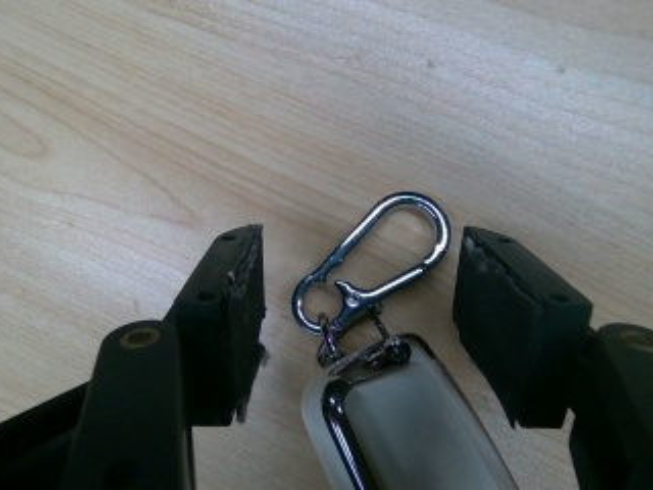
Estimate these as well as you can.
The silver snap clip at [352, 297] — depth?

Approx. 11.7 centimetres.

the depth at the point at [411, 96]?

Approx. 11.6 centimetres.

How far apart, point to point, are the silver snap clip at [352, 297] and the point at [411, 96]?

Approx. 5.5 centimetres.

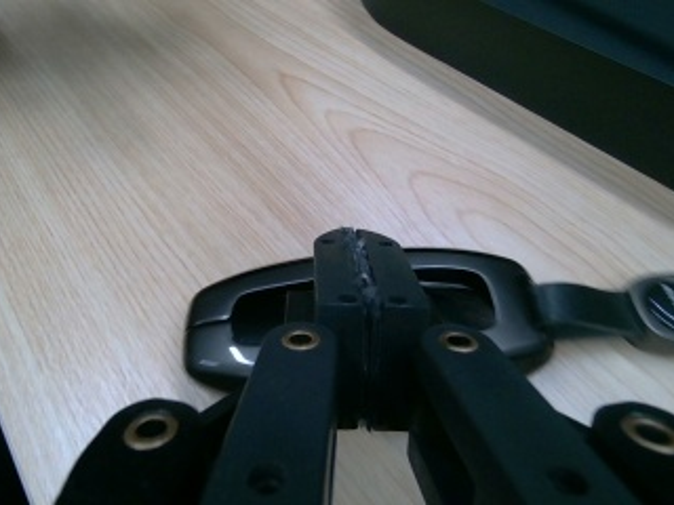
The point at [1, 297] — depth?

Approx. 13.1 centimetres.

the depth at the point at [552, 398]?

Approx. 11.3 centimetres.

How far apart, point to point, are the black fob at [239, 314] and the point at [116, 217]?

Approx. 7.6 centimetres.

